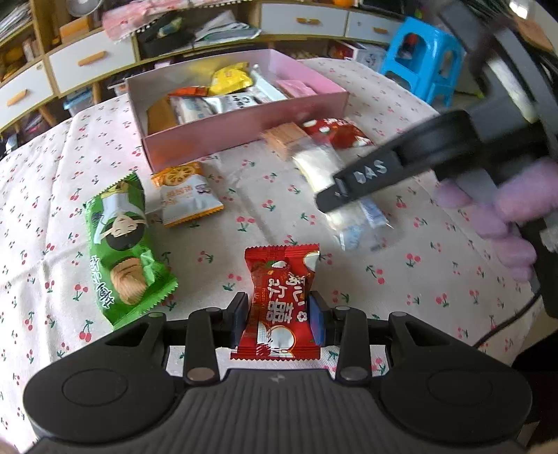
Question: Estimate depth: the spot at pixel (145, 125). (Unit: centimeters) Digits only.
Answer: 28.0

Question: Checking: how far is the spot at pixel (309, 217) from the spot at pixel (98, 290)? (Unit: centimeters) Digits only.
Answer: 17.1

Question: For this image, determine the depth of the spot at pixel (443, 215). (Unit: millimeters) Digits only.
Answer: 235

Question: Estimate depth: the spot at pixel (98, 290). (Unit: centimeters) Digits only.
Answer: 13.3

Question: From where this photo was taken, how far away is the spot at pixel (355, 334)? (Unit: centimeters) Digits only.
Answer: 7.9

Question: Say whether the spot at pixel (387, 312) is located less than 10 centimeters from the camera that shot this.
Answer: No.

